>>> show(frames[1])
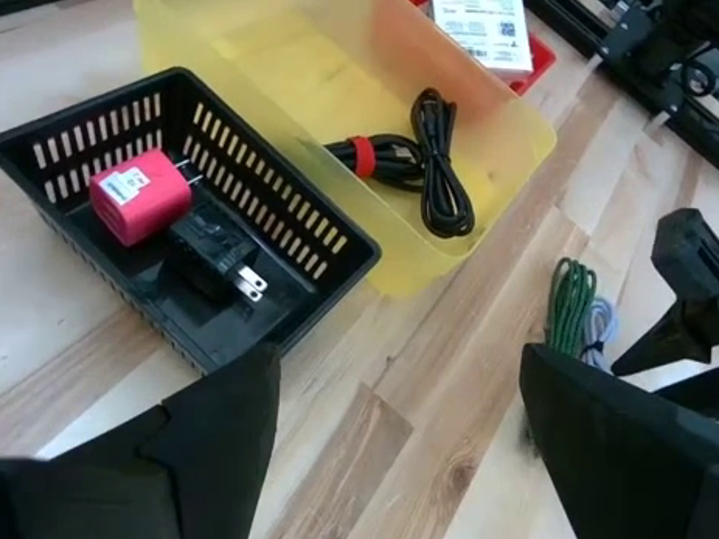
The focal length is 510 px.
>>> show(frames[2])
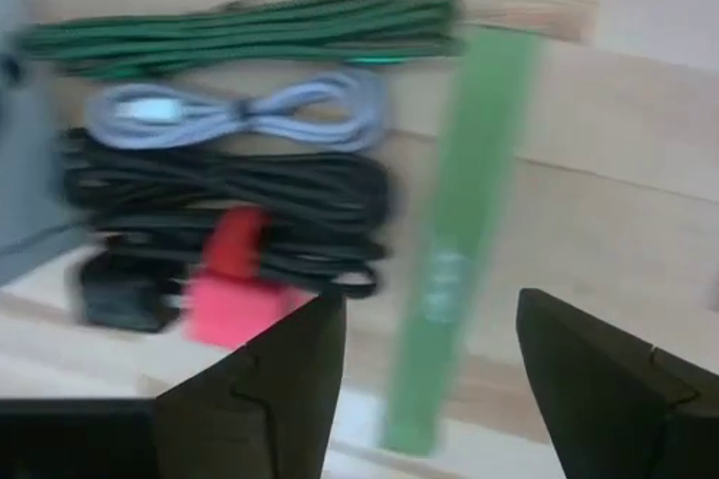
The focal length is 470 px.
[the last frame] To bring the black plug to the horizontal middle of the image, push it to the right.
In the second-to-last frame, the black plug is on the left.
